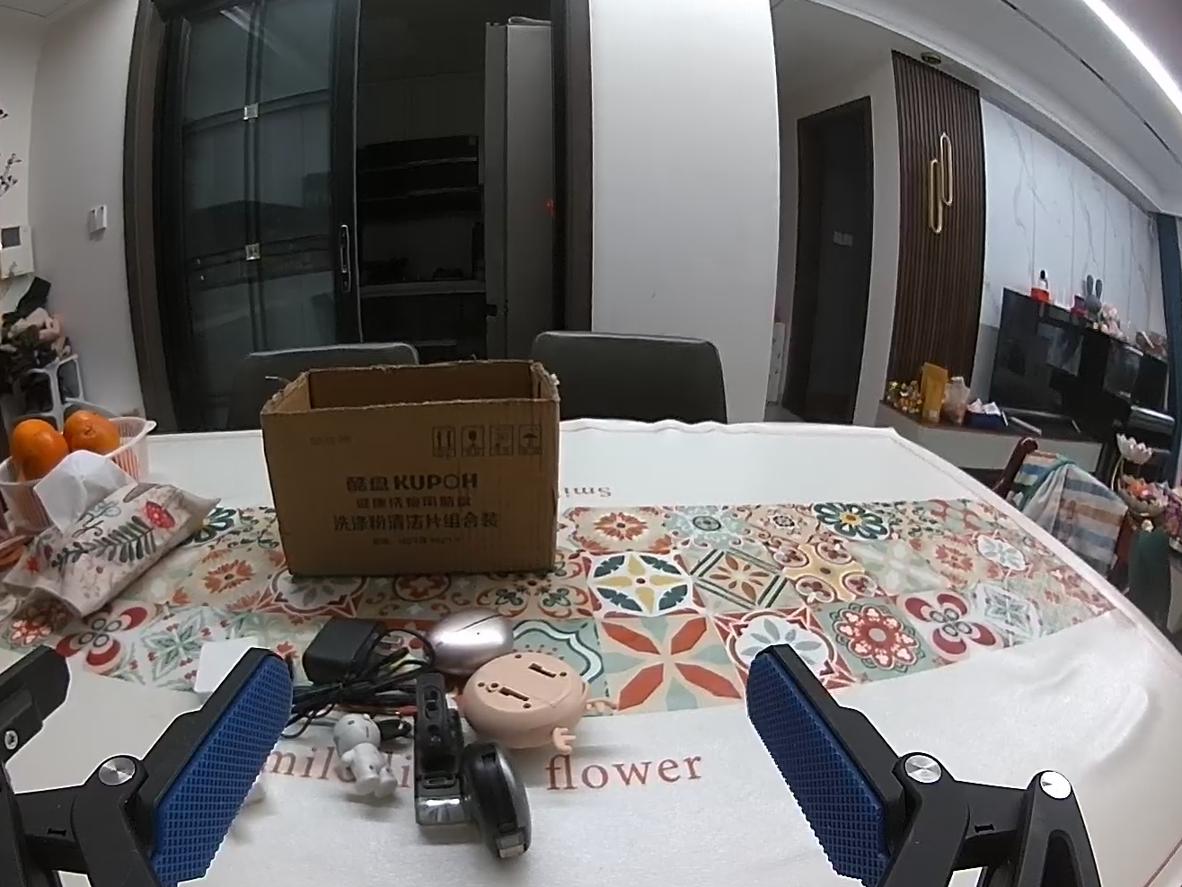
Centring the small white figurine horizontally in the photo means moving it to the right.
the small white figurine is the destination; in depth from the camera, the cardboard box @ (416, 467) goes closer
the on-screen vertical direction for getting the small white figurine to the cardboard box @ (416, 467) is up
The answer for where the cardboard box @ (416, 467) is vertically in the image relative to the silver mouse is up.
